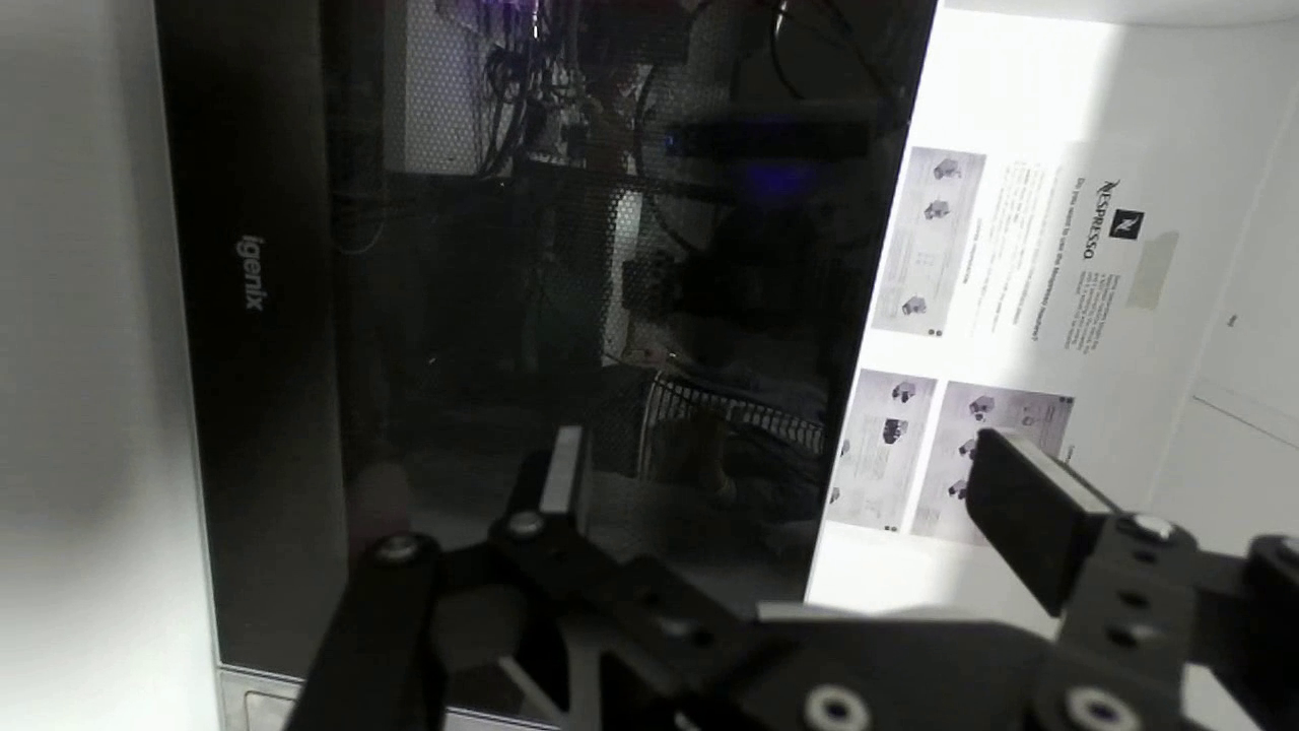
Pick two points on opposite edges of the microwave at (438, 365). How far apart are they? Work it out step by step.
True span ~ 24.2 cm
Edges: (192, 365), (853, 365)
Span in the image = 853 - 192 = 661 px
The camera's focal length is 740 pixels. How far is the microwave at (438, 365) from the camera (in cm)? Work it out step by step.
Depth = focal length * true span / span in the image = 740 * 24.2 / 661 = 27.1 cm
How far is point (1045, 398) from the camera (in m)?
0.690
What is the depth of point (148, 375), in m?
0.278
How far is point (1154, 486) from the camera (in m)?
0.702
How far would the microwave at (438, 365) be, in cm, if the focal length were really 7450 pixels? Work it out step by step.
Depth = focal length * true span / span in the image = 7450 * 24.2 / 661 = 272.8 cm
